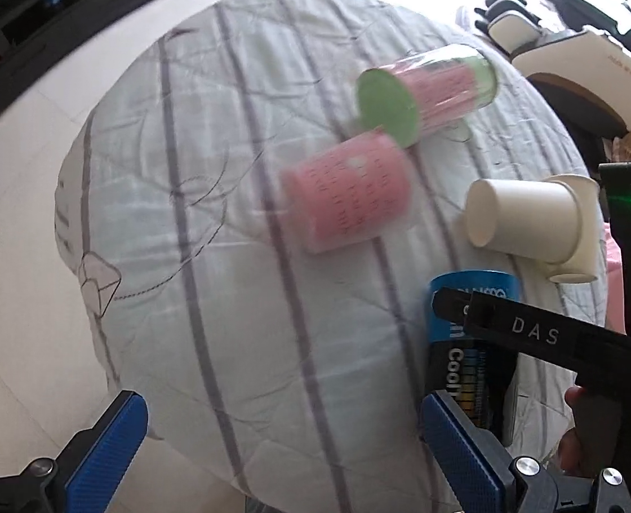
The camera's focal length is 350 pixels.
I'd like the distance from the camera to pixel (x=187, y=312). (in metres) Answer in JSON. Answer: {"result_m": 0.198}
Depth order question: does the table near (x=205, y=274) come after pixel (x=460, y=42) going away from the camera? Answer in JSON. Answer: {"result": false}
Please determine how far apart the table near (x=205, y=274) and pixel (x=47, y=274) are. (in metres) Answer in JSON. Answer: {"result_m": 0.917}
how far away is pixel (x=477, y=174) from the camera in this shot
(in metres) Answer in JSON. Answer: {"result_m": 0.285}
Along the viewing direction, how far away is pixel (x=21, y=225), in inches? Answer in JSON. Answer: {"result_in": 31.7}
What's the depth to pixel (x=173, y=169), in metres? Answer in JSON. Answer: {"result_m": 0.222}
